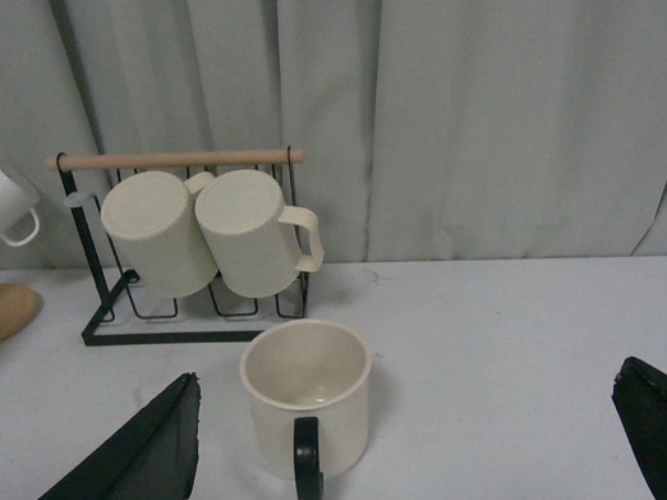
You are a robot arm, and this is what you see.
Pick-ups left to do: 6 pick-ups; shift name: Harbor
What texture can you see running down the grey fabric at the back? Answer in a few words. Vertical folds
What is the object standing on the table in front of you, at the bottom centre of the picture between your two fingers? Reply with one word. Mug
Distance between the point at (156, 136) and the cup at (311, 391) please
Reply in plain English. The estimated distance from the cup at (311, 391) to the point at (156, 136) is 30.4 centimetres.
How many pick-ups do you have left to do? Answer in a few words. 6 pick-ups
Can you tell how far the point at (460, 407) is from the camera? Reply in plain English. In camera coordinates, the point at (460, 407) has a depth of 42.7 centimetres.
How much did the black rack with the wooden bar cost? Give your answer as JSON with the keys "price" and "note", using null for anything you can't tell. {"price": null, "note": "The price can't be told from the photo."}
